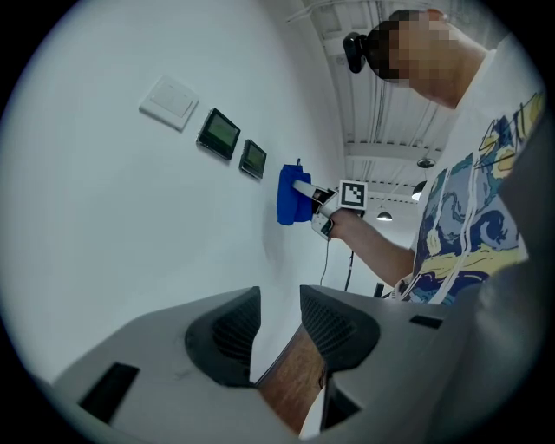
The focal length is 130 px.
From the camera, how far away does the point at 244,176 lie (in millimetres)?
324

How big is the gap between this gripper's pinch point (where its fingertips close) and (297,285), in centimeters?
71.6

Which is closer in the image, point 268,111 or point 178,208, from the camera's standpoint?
point 178,208

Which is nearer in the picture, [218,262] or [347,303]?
[347,303]

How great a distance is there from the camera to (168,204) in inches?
7.22

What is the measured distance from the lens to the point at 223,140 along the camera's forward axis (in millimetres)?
242

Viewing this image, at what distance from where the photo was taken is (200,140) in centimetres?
20.3

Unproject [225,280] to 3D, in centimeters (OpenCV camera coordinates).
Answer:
(-13.4, 14.9, 29.9)

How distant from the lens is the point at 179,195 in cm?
19.7

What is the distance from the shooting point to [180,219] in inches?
8.05

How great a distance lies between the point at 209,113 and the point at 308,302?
34.6 centimetres

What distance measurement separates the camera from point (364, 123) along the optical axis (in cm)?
113.1

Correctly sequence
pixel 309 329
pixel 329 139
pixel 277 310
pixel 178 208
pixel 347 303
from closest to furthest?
pixel 347 303, pixel 309 329, pixel 178 208, pixel 277 310, pixel 329 139

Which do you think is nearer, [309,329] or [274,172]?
[309,329]

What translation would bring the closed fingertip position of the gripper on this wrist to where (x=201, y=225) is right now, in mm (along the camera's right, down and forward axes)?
(-162, -44, 131)

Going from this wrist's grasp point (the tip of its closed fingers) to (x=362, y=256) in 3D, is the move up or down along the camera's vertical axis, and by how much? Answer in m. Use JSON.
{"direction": "down", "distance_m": 0.030}

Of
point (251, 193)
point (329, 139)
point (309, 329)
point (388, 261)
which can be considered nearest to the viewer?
point (309, 329)

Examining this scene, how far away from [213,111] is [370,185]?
9.257 feet

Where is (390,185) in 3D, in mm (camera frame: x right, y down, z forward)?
(2155, -694, 2016)

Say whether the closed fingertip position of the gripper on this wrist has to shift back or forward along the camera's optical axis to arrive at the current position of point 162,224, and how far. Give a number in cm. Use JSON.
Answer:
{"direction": "forward", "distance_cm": 6.8}

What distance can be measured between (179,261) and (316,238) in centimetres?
87.9

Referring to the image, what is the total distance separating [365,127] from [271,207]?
5.474 ft

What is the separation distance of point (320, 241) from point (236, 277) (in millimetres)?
876

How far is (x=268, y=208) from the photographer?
0.423 meters

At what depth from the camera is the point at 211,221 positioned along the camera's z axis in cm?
25.9

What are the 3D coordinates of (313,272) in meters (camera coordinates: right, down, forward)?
(0.289, 0.426, 1.019)

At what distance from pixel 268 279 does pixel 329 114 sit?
1.467m
